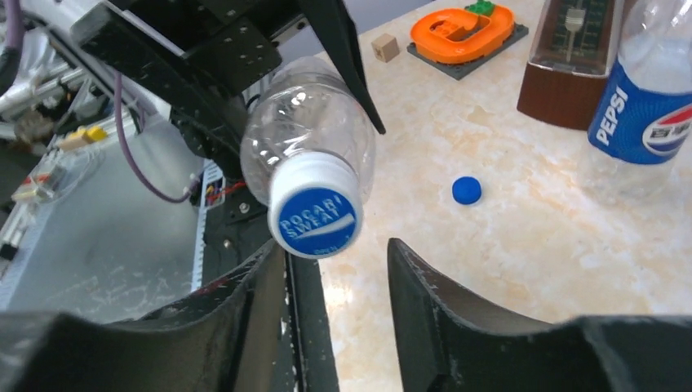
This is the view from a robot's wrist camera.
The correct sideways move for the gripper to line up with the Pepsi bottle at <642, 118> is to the right.
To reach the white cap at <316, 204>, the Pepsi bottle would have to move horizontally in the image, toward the left.
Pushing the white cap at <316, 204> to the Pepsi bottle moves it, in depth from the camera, farther
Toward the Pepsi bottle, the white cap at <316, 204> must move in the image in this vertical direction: up.
